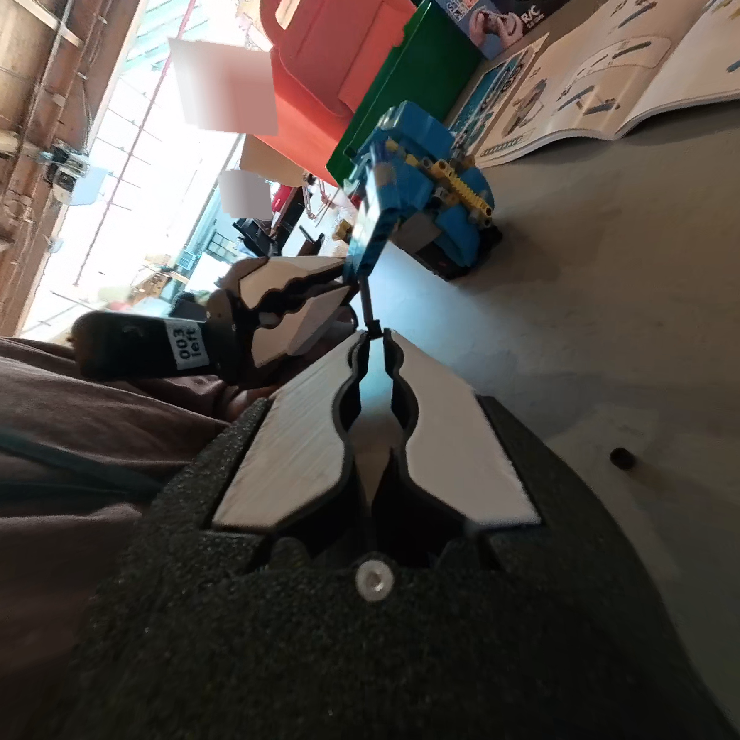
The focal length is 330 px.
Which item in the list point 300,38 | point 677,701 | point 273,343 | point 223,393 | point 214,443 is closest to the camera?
point 677,701

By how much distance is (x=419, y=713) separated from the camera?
0.040 metres

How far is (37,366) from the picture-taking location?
1.060 feet

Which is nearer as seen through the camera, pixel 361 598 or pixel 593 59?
pixel 361 598

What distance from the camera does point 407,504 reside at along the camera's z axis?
0.072 metres

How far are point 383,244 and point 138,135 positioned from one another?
21.717ft

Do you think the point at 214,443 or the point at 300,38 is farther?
the point at 300,38

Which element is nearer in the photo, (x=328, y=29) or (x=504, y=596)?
(x=504, y=596)

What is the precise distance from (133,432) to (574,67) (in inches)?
19.53

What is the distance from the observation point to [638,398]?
5.32 inches

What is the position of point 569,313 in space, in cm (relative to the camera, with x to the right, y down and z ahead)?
(10.9, -3.1, 17.9)

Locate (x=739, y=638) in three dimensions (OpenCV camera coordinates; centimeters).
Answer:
(10.2, 7.4, 9.0)

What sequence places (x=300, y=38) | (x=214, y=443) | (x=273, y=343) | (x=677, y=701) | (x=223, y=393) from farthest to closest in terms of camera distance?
(x=300, y=38) → (x=223, y=393) → (x=273, y=343) → (x=214, y=443) → (x=677, y=701)

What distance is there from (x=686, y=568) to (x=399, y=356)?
0.372 feet

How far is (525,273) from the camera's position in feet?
0.724

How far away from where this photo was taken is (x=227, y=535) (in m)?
0.063

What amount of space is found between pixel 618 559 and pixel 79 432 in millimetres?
380

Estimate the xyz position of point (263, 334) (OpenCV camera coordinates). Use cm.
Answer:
(-7.2, -2.4, 22.8)

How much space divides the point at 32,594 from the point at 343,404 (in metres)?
0.220

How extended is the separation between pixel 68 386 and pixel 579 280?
0.418 m

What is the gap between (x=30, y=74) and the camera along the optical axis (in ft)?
11.964

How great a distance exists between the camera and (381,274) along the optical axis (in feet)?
1.460

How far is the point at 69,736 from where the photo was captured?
4.0 centimetres
